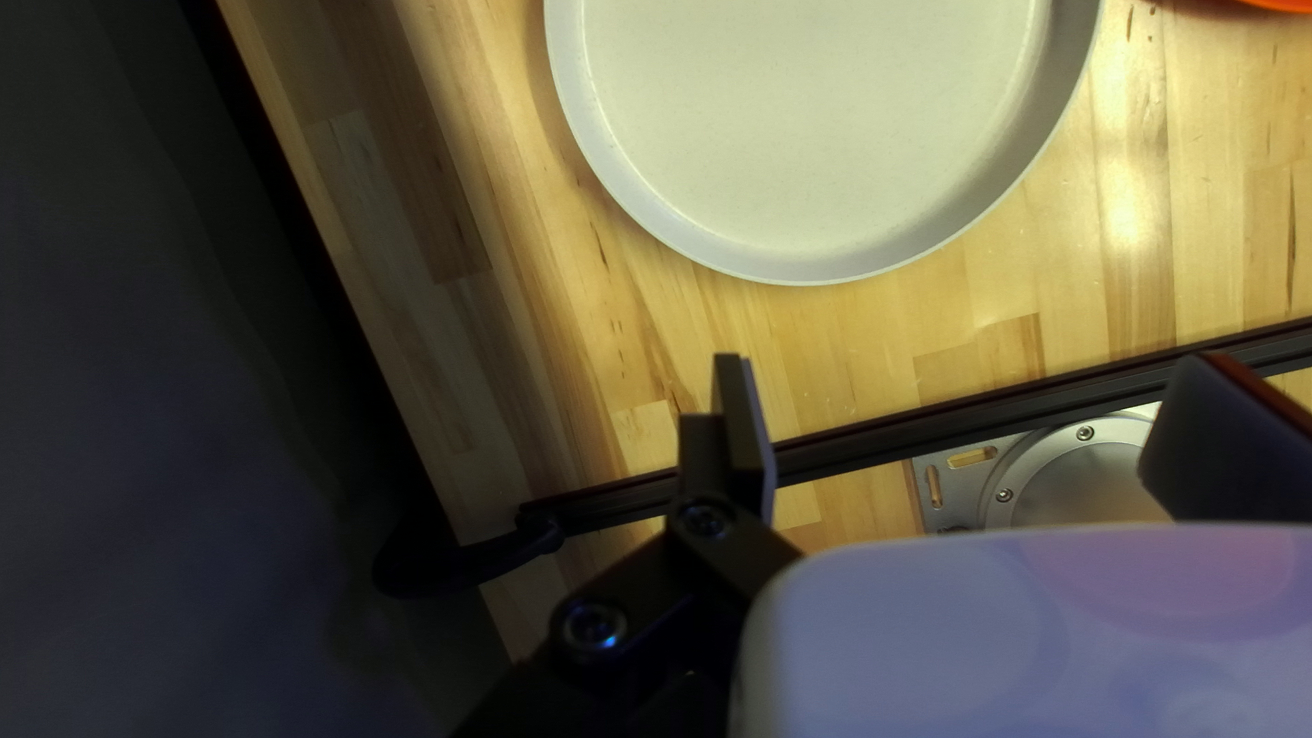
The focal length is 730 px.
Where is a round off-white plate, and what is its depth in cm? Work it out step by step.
Location: (808, 132)
Endpoints: (578, 142), (1045, 142)
Size in the image = 1045 − 578 = 467 px
Real size ≈ 22.3 cm
Distance from the camera = focal length × real size / size in the image = 730 × 22.3 / 467 = 34.9 cm
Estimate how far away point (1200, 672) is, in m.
0.063
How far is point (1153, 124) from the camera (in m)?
0.358
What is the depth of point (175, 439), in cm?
39.1
